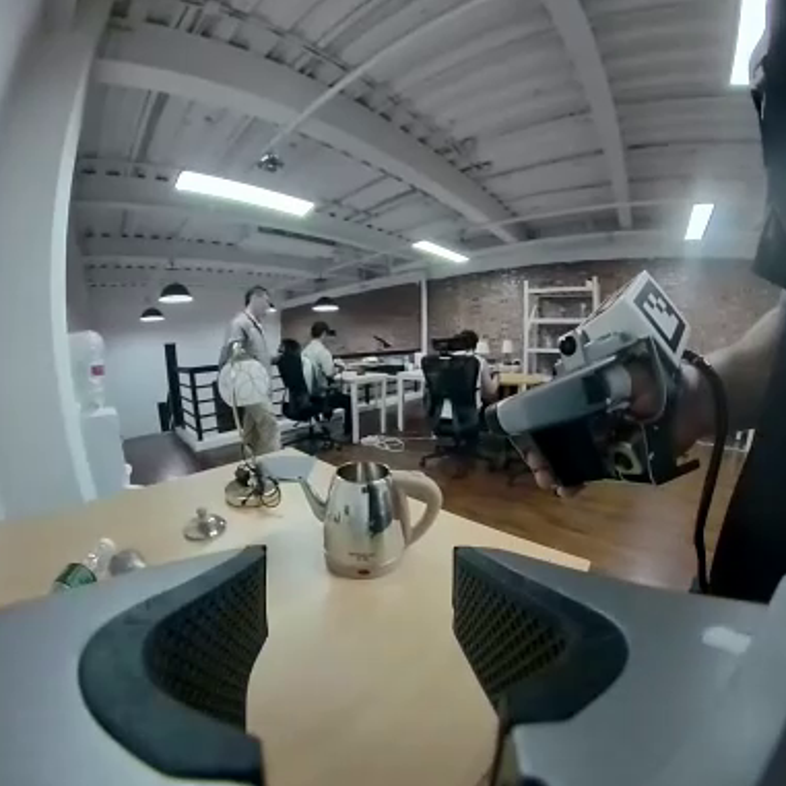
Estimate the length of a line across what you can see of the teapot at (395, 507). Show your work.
Physical size ≈ 21.2 cm
Opposite edges: (324, 531), (440, 493)
Size in pixels = sqrt((440 - 324)^2 + (531 - 493)^2) = 122 px
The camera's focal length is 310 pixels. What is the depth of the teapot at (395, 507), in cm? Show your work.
Distance = focal length * physical size / size in pixels = 310 * 21.2 / 122 = 53.9 cm
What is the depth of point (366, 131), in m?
1.846
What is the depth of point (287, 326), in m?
5.728
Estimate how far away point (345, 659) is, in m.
0.339
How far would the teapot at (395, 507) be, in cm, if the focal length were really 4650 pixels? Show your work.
Distance = focal length * physical size / size in pixels = 4650 * 21.2 / 122 = 808.0 cm
